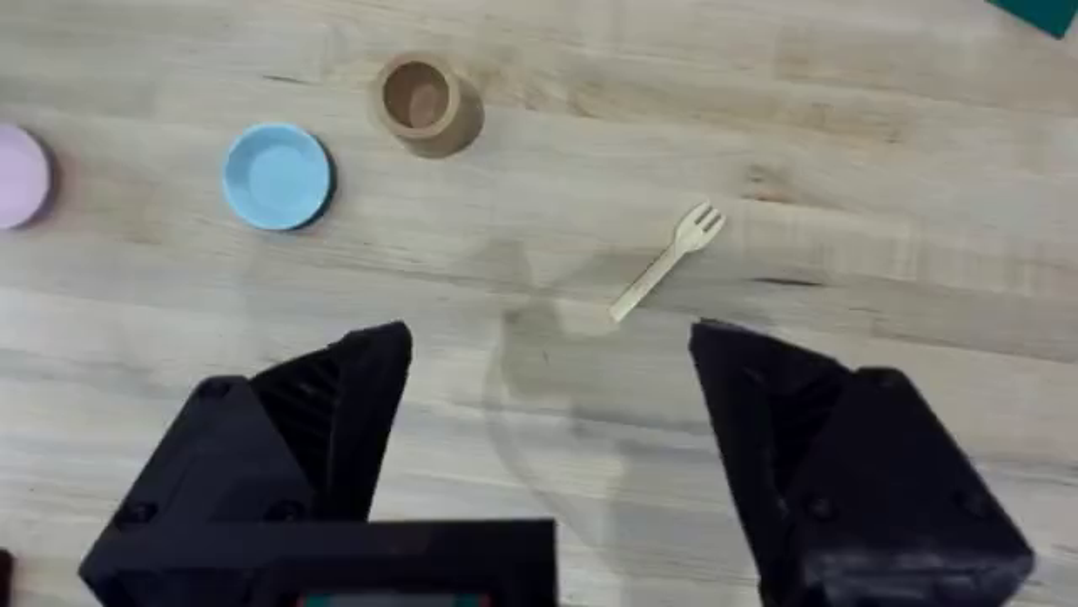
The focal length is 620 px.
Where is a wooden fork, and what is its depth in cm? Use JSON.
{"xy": [671, 262], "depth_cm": 45.7}
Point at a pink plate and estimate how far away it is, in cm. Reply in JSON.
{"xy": [16, 174], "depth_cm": 45.3}
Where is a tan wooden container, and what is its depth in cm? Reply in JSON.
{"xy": [418, 102], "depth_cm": 43.3}
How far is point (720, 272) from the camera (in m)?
0.462
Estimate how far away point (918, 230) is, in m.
0.461
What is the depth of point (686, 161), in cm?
46.1
